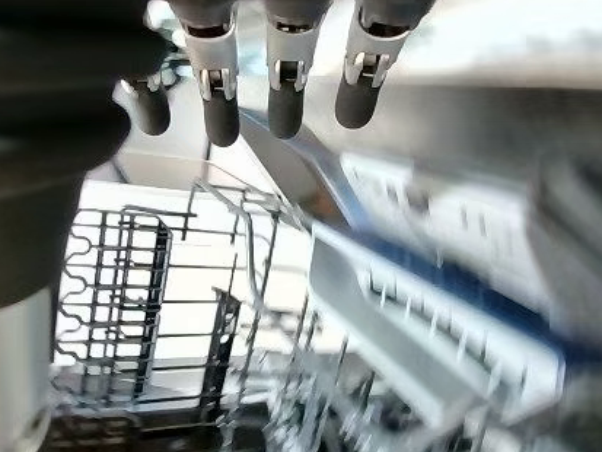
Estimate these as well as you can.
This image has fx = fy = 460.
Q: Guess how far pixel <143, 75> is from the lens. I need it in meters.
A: The camera is 0.064 m from pixel <143, 75>.
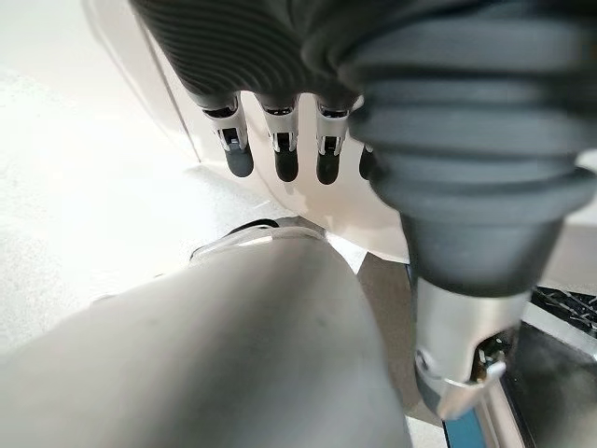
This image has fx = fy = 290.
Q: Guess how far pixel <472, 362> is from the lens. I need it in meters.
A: The camera is 0.079 m from pixel <472, 362>.
